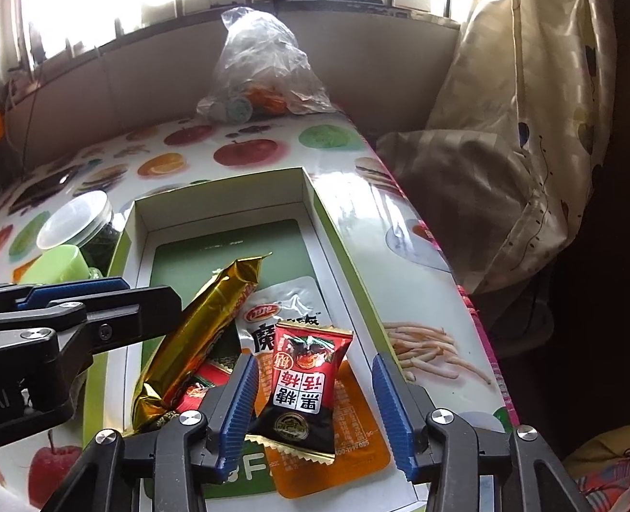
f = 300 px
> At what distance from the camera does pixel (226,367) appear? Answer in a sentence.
The depth of pixel (226,367) is 14.7 cm.
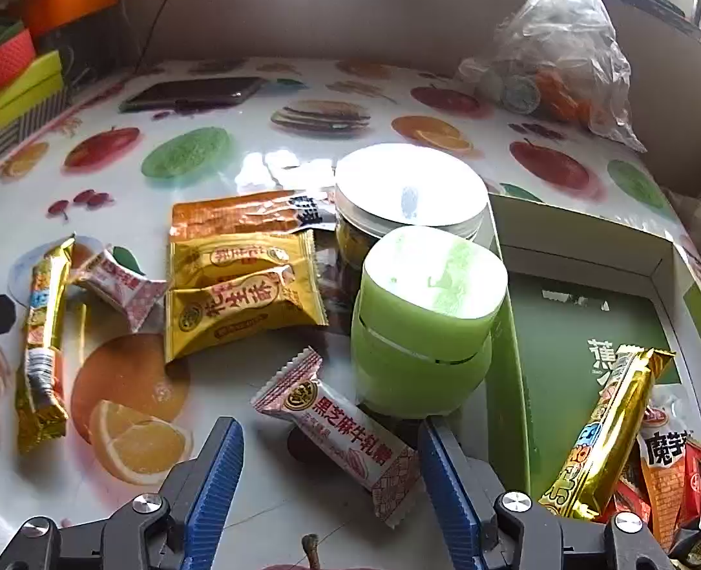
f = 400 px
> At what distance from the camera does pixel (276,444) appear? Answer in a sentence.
The depth of pixel (276,444) is 14.8 cm.
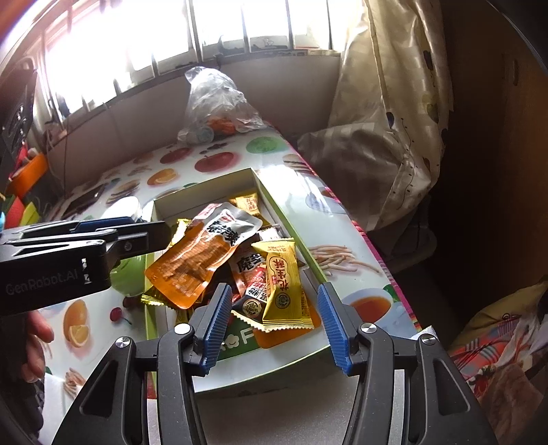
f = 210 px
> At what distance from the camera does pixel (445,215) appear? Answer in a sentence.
The depth of pixel (445,215) is 55.9 cm.
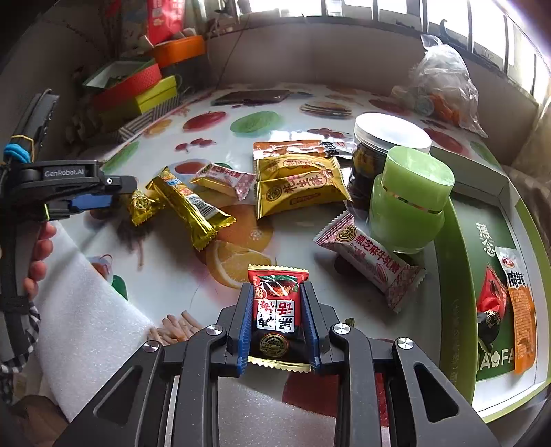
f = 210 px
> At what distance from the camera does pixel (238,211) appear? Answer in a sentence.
The depth of pixel (238,211) is 17.7 cm.
